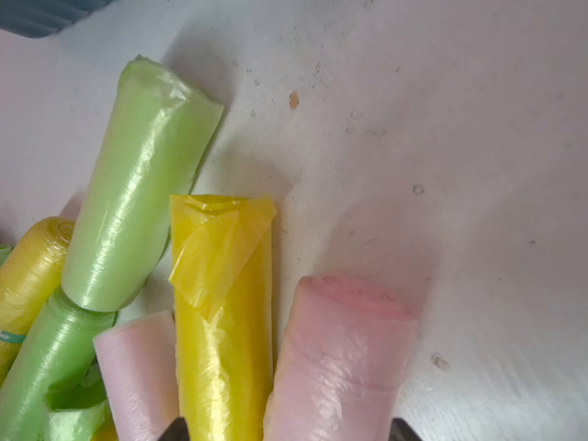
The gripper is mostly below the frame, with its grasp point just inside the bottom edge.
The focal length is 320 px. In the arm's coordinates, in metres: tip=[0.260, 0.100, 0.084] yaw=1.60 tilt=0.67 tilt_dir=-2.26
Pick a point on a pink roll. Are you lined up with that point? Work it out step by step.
Pink roll: pixel (335, 402)
Where the gripper would land if lowered vertically: (333, 390)
Error right in the image ≈ 0.000 m
Error up in the image ≈ -0.004 m
Image right, in the arm's axes = (cos(yaw), sin(yaw)) = (cos(1.60), sin(1.60)) = (-0.029, 1.000)
Image up, in the arm's axes = (-sin(yaw), cos(yaw)) = (-1.000, -0.029)
Move = error right × image right + error up × image up = 0.000 × (-0.029, 1.000) + (-0.004) × (-1.000, -0.029) = (0.004, 0.000) m
Goal = tip + move = (0.260, 0.100) + (0.004, 0.000) = (0.264, 0.100) m
Length of the move = √(0.004² + 0.000²) = 0.004 m
Lined up (within 0.02 m)? 0.004 < 0.02, so yes
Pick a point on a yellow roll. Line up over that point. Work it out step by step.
Yellow roll: pixel (224, 344)
Where the gripper would land if lowered vertically: (333, 390)
Error right in the image ≈ -0.059 m
Error up in the image ≈ 0.007 m
Image right, in the arm's axes = (cos(yaw), sin(yaw)) = (cos(1.60), sin(1.60)) = (-0.029, 1.000)
Image up, in the arm's axes = (-sin(yaw), cos(yaw)) = (-1.000, -0.029)
Move = error right × image right + error up × image up = -0.059 × (-0.029, 1.000) + 0.007 × (-1.000, -0.029) = (-0.005, -0.059) m
Goal = tip + move = (0.260, 0.100) + (-0.005, -0.059) = (0.255, 0.041) m
Length of the move = √((-0.005)² + (-0.059)²) = 0.059 m
Already lined up (within 0.02 m)? 0.059 ≥ 0.02, so no
